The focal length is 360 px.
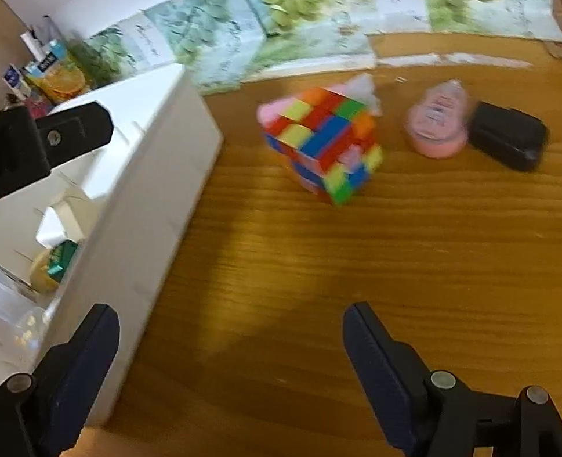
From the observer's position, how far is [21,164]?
65mm

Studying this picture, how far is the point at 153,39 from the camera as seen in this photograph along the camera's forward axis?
1.523 feet

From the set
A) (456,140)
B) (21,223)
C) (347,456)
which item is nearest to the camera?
(347,456)

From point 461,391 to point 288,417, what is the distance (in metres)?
0.143

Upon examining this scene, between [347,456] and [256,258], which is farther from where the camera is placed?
[256,258]

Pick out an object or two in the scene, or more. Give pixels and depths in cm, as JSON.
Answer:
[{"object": "cube", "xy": [323, 146], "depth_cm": 21.3}, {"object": "bin", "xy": [163, 175], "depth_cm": 25.9}]

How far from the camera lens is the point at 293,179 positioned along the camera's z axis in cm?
28.0

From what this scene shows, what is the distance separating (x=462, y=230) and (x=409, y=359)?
0.501 feet

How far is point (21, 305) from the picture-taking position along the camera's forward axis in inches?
10.97

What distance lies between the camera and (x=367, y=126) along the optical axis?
0.227 metres

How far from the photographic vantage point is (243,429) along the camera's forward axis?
0.637ft

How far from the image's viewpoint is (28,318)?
273mm

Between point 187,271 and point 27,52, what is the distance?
564mm

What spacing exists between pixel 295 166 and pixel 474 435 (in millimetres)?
210

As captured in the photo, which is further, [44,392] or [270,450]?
[270,450]

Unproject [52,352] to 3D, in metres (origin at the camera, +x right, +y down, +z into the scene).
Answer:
(-0.060, 0.034, 0.077)

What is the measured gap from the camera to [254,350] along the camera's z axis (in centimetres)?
22.0

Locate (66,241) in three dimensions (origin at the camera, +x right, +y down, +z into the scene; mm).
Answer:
(-202, 14, 297)
